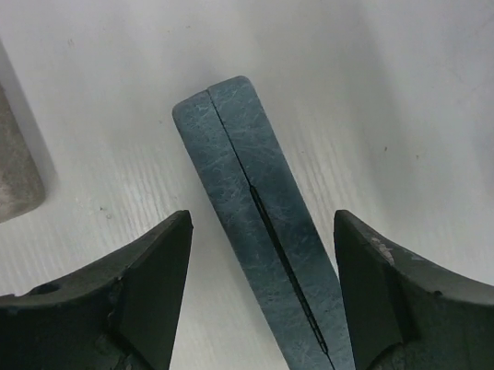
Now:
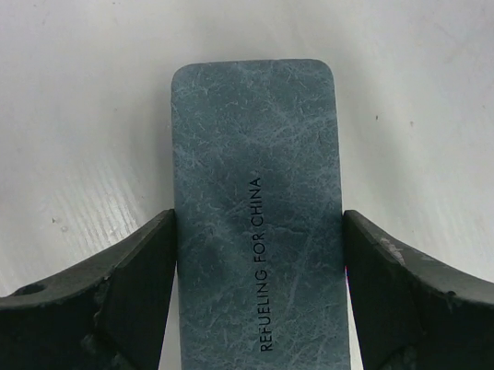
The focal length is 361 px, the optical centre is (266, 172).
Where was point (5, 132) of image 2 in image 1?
[70, 132]
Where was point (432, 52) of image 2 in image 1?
[444, 95]
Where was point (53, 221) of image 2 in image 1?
[101, 209]
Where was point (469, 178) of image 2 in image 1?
[465, 211]
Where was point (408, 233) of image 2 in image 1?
hidden
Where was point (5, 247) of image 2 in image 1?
[61, 225]
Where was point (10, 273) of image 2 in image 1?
[63, 248]
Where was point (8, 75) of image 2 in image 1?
[77, 85]
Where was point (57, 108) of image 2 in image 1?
[113, 115]
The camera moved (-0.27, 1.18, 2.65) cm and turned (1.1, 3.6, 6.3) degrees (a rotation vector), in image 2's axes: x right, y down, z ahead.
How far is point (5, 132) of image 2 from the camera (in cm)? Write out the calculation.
In image 1: (70, 132)
Lens distortion: small
Corrected for the turn = (70, 132) rotated by (-1.1, -3.6, -6.3) degrees = (37, 161)
Disparity in x = 37 - 5 = 32 px
Pixels from centre = 37 - 266 = -229 px
Depth = (focal length * move right - pixels from centre * move ahead) / disparity = (361 * (-0.27) - (-229) * 2.65) / 32 = (-97.47 - (-606.85)) / 32 = 509.38 / 32 = 15.9 cm
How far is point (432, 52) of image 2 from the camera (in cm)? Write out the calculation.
In image 1: (444, 95)
Lens distortion: small
Corrected for the turn = (444, 95) rotated by (-1.1, -3.6, -6.3) degrees = (407, 87)
Disparity in y = 87 - 52 = 35 px
Pixels from centre = 87 - 172 = -85 px
Depth = (focal length * move down - pixels from centre * move ahead) / disparity = (361 * 1.18 - (-85) * 2.65) / 35 = (425.98 - (-225.25)) / 35 = 651.23 / 35 = 18.6 cm
